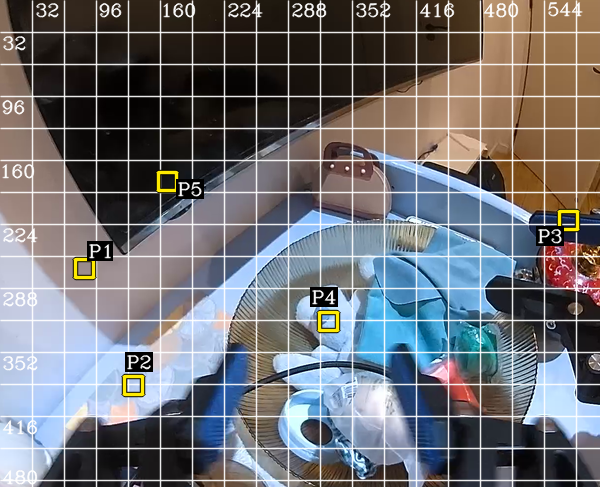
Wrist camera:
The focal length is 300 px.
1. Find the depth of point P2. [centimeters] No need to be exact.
I'd estimate 29 centimetres.
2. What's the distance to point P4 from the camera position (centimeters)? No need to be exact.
27 centimetres.
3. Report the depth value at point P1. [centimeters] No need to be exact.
About 28 centimetres from the camera.
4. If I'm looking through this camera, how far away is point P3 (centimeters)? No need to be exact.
It's about 13 centimetres away.
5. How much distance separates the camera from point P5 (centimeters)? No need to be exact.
22 centimetres from the camera.
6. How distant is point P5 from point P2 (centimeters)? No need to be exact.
Straight line: 25 centimetres.
